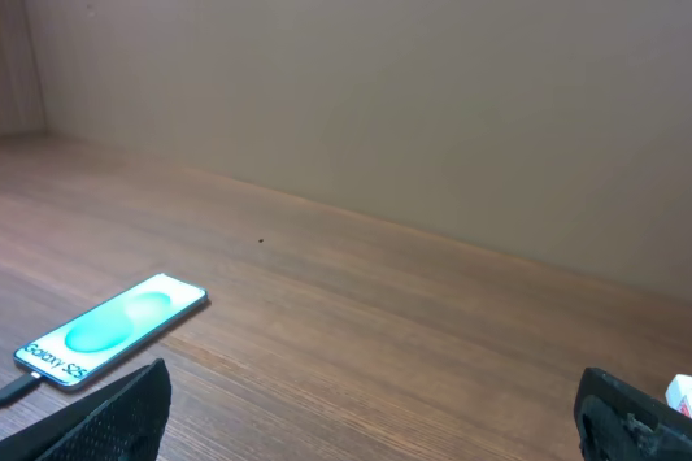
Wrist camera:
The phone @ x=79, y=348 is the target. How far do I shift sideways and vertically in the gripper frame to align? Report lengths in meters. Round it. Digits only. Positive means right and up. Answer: -0.24, -0.15
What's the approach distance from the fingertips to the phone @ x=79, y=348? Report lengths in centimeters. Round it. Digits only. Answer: 19
